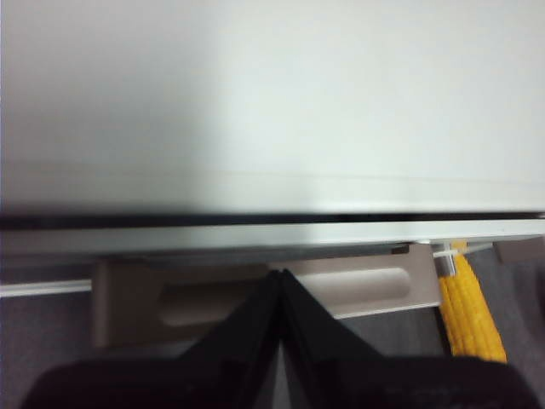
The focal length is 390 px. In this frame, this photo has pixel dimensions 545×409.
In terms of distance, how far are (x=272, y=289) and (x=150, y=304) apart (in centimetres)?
4.2

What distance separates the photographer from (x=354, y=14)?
0.537 feet

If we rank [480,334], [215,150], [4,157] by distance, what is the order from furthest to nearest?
[480,334], [215,150], [4,157]

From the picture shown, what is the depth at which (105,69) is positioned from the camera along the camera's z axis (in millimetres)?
118

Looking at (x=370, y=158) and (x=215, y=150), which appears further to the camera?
(x=370, y=158)

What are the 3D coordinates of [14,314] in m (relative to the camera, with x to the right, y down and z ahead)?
(-0.181, 0.075, 0.265)

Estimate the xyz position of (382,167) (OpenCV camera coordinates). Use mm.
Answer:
(40, -15, 151)

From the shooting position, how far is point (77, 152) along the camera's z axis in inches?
4.33

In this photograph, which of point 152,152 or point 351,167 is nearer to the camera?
point 152,152

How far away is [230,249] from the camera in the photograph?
0.421 ft

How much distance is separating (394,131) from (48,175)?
0.124 meters

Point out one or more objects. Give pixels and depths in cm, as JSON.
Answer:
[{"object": "beige handle", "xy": [223, 305], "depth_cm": 13.5}, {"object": "corn cob", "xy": [470, 309], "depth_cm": 36.9}]

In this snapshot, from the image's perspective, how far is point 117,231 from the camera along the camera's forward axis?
0.113 metres

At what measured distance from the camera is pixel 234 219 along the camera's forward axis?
128mm

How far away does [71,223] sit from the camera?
0.366 feet

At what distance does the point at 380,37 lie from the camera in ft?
0.549

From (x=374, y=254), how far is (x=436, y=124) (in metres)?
0.063
